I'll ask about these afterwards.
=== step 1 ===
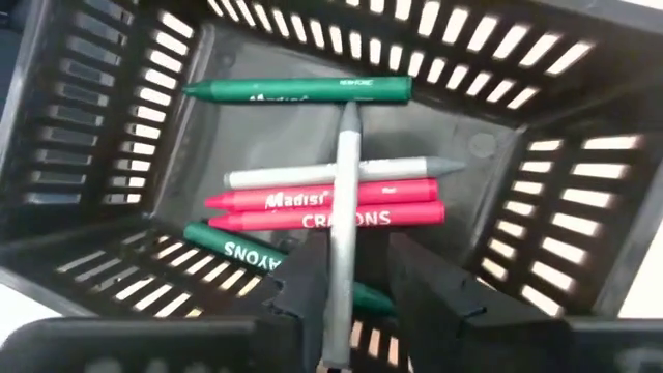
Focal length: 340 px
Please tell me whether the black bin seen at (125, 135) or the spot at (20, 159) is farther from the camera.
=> the black bin seen at (125, 135)
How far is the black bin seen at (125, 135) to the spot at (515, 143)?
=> 146 mm
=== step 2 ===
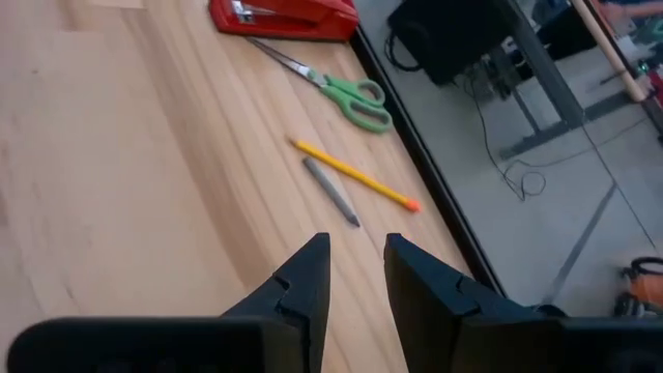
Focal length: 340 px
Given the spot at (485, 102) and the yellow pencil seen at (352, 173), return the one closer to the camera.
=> the yellow pencil seen at (352, 173)
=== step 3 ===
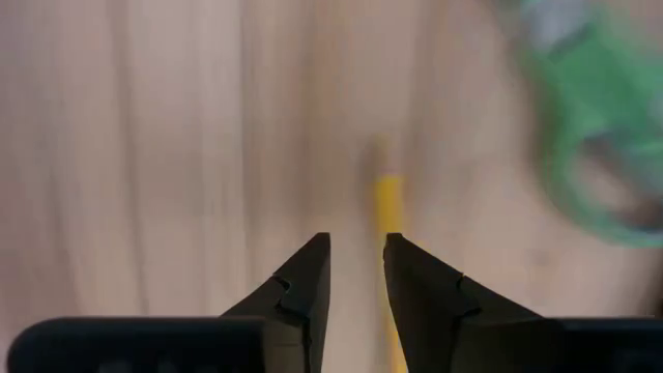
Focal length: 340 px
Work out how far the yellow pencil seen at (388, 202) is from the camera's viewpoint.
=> 124 mm
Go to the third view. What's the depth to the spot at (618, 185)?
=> 130 mm
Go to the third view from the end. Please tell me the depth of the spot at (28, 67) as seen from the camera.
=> 99 mm
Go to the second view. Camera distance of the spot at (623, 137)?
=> 4043 mm
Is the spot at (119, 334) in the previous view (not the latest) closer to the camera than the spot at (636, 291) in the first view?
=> yep
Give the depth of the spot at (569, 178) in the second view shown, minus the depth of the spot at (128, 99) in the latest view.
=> 2976 mm
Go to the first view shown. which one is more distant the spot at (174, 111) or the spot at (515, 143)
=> the spot at (174, 111)
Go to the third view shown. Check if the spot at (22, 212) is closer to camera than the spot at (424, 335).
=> nope
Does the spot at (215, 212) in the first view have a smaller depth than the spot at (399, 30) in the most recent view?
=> nope
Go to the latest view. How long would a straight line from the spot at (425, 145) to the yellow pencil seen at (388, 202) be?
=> 24 mm
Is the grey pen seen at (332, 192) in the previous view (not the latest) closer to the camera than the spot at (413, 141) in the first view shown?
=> nope
